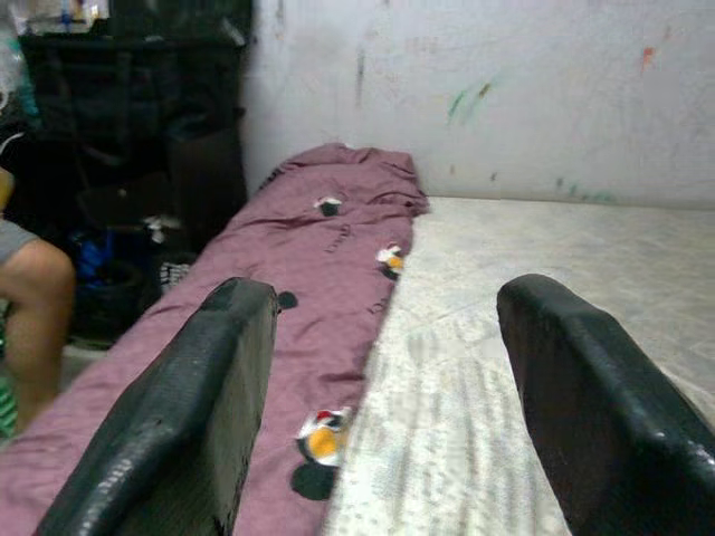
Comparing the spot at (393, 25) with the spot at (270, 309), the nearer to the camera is the spot at (270, 309).
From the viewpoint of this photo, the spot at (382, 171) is 48.3 inches away.
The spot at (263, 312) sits 3.4 inches from the camera.
